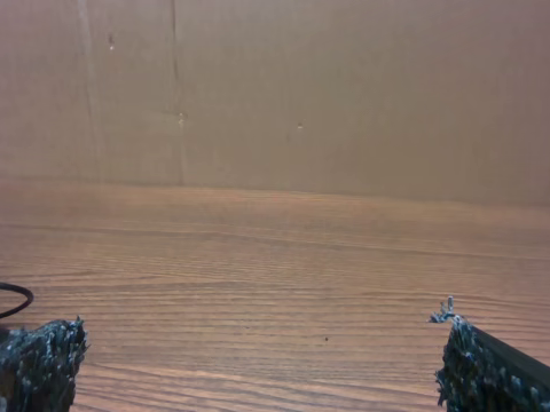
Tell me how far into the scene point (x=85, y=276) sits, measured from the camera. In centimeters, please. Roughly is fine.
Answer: 40
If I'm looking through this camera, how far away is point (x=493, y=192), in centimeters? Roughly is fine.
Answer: 62
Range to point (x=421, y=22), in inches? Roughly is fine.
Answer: 20
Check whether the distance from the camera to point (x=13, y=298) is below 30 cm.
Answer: no
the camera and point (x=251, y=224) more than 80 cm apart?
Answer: no
